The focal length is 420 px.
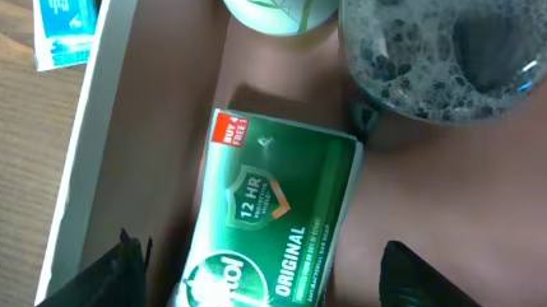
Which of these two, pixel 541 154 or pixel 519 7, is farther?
pixel 541 154

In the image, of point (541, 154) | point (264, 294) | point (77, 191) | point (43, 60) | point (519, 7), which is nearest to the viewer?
point (519, 7)

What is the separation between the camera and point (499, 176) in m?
0.163

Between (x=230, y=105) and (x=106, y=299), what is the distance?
113 millimetres

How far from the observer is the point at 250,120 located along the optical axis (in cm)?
14.8

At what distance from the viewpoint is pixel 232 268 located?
142 mm

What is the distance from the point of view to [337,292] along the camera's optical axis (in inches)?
6.62

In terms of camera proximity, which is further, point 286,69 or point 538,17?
point 286,69

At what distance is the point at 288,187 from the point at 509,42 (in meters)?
0.087

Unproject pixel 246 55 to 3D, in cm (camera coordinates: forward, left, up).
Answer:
(17.6, 1.2, 4.2)

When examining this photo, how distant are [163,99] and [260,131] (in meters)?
0.038

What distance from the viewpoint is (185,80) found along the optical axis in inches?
5.33

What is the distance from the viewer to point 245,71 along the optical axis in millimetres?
176

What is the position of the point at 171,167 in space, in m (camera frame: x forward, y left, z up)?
(0.139, 0.035, -0.005)

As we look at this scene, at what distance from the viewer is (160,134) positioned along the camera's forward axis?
124mm

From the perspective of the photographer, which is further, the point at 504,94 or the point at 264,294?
the point at 264,294

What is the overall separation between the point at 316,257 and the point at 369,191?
0.135 ft

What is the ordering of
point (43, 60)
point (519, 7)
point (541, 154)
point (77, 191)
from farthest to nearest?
1. point (43, 60)
2. point (541, 154)
3. point (77, 191)
4. point (519, 7)

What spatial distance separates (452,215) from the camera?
0.164 metres

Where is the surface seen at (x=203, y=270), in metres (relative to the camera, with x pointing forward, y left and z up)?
(0.143, 0.024, -0.040)

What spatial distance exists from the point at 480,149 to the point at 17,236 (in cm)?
20.4

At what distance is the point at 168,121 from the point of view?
129 mm

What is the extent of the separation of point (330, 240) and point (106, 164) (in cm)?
8.0
